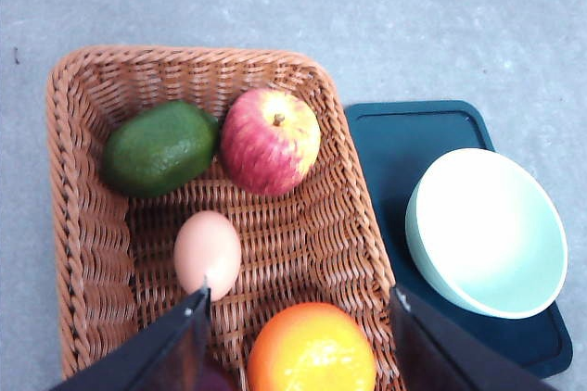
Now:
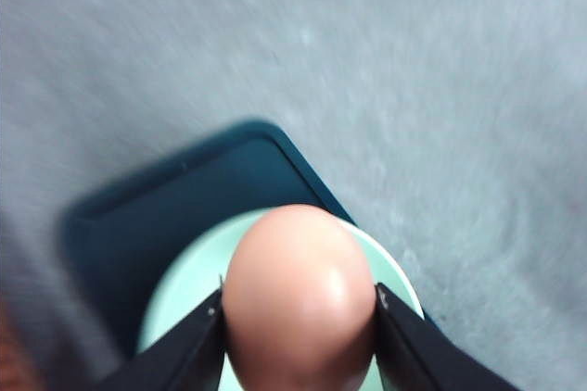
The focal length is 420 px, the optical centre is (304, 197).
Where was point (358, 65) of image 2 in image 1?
[536, 98]
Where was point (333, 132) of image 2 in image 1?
[510, 133]
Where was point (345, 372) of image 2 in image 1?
on the gripper
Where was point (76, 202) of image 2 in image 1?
[352, 104]
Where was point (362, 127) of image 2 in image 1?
[529, 139]
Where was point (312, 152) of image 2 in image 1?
[494, 139]
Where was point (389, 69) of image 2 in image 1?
[555, 109]
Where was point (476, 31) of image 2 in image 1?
out of view
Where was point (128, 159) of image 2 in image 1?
[383, 93]
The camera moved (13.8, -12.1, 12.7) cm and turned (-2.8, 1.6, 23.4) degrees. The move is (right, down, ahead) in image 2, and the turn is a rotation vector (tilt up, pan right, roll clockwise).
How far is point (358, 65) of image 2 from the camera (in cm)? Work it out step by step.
Same point in image 1: (536, 98)
Lens distortion: small
Corrected for the turn = (536, 98) rotated by (2.8, -1.6, -23.4) degrees = (463, -4)
Shift in x = 463 - 358 = 105 px
Pixels from centre = 463 - 304 = 159 px
Depth = (focal length * move right - pixels from centre * move ahead) / shift = (420 * 13.8 - 159 * 12.7) / 105 = (5796 - 2019.3) / 105 = 3776.7 / 105 = 36.0 cm
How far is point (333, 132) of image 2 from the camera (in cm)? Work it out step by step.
Same point in image 1: (510, 133)
Lens distortion: small
Corrected for the turn = (510, 133) rotated by (2.8, -1.6, -23.4) degrees = (452, 39)
Shift in x = 452 - 333 = 119 px
Pixels from centre = 452 - 304 = 148 px
Depth = (focal length * move right - pixels from centre * move ahead) / shift = (420 * 13.8 - 148 * 12.7) / 119 = (5796 - 1879.6) / 119 = 3916.4 / 119 = 32.9 cm
